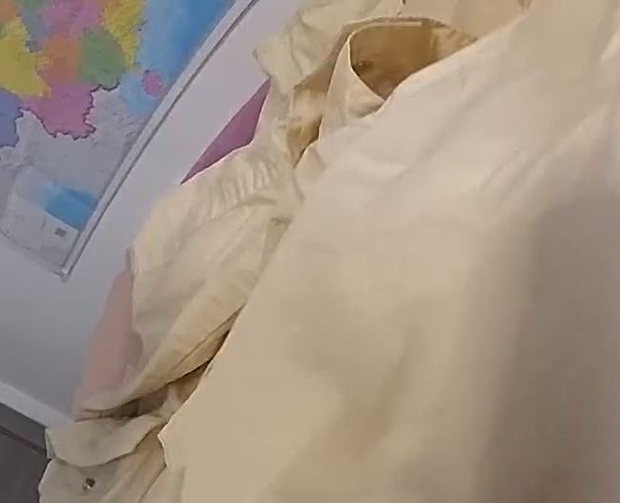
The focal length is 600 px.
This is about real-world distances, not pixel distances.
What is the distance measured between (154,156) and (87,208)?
7.25 inches

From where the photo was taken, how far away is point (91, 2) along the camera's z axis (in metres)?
0.63

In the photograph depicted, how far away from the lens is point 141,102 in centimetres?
73.4

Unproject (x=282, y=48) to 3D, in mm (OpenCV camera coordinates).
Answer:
(-26, -179, 505)

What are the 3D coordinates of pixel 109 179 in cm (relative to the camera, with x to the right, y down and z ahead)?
(-29.0, -11.7, 85.0)

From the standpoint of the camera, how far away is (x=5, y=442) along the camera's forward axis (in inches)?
57.80

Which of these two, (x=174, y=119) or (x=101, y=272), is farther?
(x=101, y=272)

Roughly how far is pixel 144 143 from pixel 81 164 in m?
0.12

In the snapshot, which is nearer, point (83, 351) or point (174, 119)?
point (174, 119)

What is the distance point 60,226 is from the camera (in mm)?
959

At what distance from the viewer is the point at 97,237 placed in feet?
3.14

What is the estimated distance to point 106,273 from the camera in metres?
1.02

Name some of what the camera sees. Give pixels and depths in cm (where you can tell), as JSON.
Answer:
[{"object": "wall map", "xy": [22, 10], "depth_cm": 65.1}, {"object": "puffy cream jacket sleeve", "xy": [484, 396]}]

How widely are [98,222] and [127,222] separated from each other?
5.5 cm

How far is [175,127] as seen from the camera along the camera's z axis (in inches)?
29.67

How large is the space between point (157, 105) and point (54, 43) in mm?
163

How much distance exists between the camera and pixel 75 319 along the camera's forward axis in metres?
1.17
